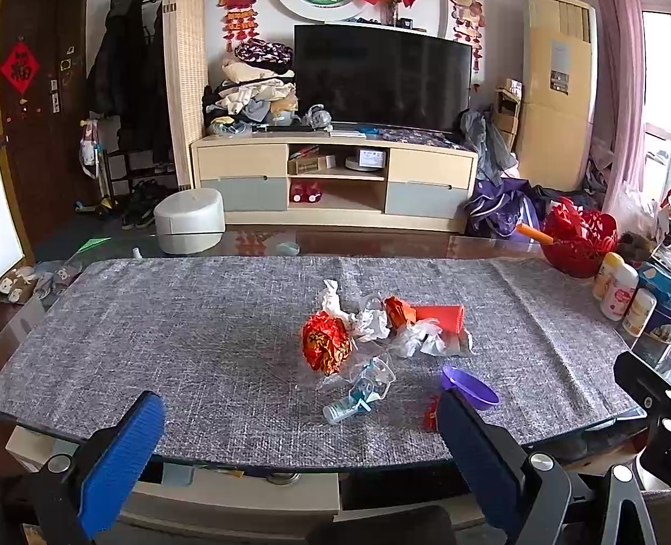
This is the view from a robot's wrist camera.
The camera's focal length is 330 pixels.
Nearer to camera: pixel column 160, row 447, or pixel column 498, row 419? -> pixel column 160, row 447
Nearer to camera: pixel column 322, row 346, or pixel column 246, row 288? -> pixel column 322, row 346
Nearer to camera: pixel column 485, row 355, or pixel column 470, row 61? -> pixel column 485, row 355
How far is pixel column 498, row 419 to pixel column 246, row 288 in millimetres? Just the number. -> 403
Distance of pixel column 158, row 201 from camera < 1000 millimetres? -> no
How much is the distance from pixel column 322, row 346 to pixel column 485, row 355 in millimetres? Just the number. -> 228
